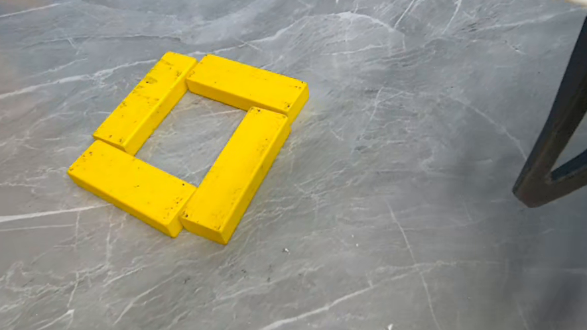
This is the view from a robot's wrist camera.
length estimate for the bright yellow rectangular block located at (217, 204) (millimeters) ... 92
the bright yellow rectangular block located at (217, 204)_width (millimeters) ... 33
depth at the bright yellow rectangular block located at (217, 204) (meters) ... 0.267
